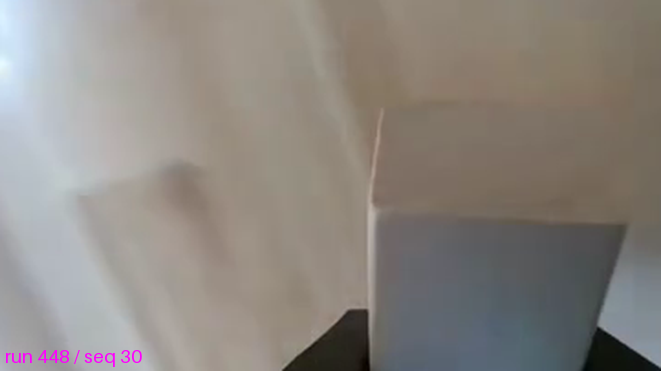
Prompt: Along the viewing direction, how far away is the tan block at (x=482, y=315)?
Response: 7.1 cm

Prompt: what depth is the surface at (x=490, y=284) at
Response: 6.8 cm

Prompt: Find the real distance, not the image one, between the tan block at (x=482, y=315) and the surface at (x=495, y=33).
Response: 6.4 cm

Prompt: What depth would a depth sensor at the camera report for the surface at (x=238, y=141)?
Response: 14.6 cm

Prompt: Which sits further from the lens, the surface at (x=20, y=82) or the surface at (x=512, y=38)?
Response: the surface at (x=20, y=82)

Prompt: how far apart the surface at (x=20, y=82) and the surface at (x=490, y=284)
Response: 14.4 cm

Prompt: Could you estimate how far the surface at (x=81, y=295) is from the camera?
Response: 18.9 cm

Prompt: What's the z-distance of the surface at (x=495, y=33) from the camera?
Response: 11.4 cm

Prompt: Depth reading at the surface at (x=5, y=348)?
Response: 21.4 cm

